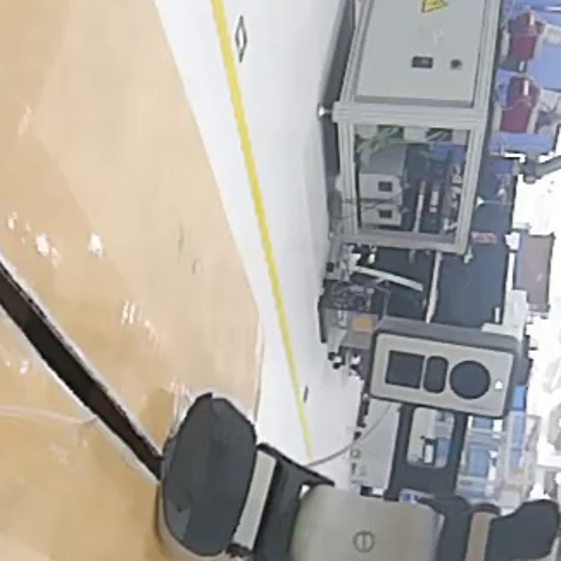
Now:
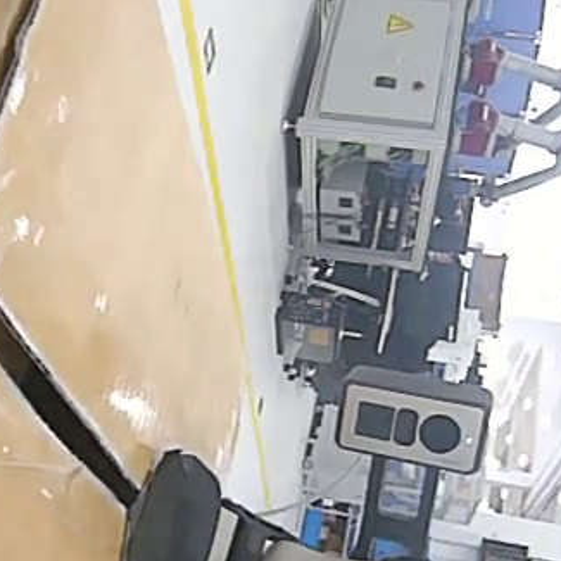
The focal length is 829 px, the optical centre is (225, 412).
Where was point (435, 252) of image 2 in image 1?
[479, 233]
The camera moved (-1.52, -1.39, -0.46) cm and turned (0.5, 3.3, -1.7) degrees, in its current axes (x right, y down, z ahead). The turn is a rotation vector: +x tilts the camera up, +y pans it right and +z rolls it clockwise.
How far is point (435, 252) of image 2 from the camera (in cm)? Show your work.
In image 1: (479, 233)
Lens distortion: small
With the camera's turn undone = (479, 233) rotated by (-0.5, -3.3, 1.7) degrees = (432, 250)
Parallax in x = 432 - 435 = -3 px, too small to triangulate
Estimated depth ≈ 524.6 cm
